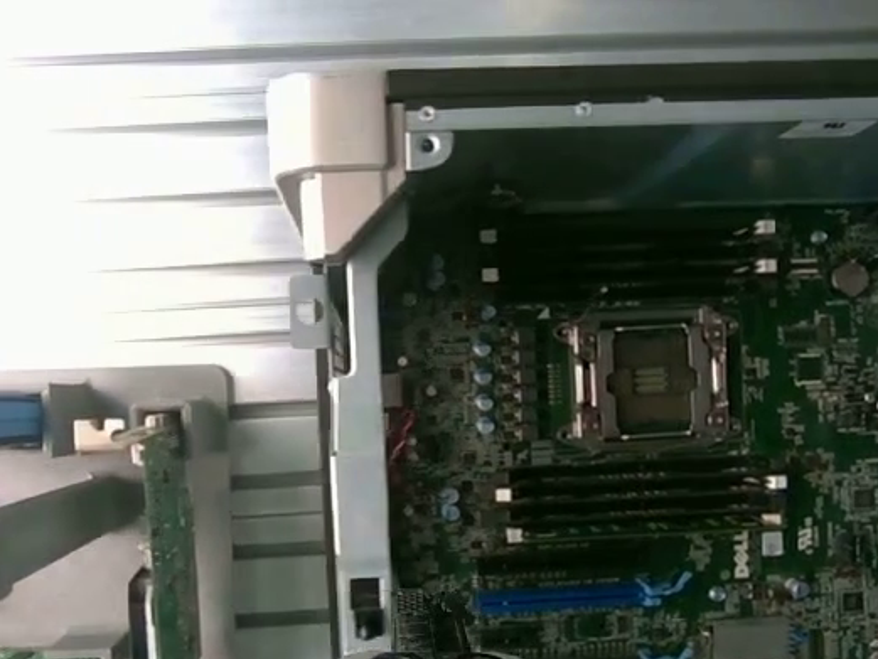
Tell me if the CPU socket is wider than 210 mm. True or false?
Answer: False
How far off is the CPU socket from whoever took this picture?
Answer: 359 mm
